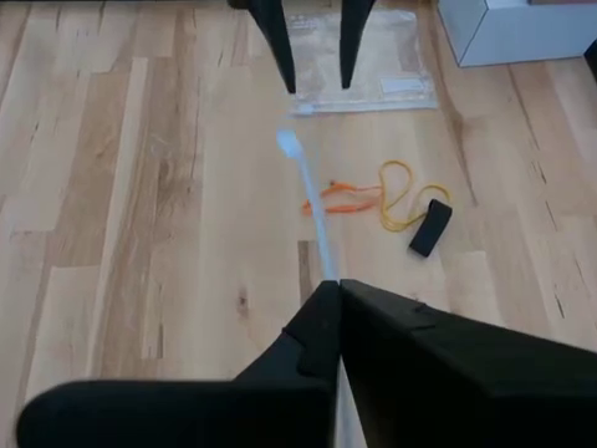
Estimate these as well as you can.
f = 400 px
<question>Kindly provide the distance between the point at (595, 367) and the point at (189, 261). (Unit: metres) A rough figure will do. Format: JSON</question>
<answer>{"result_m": 0.34}</answer>
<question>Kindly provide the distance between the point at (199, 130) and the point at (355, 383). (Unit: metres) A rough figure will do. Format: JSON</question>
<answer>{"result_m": 0.38}</answer>
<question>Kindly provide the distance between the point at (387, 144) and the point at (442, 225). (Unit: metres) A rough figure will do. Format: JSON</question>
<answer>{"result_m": 0.11}</answer>
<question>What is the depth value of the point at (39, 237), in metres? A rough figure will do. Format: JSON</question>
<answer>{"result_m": 0.37}</answer>
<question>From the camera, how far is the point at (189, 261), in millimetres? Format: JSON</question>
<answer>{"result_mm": 364}</answer>
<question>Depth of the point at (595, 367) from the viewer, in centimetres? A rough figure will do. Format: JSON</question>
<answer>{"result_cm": 5}</answer>
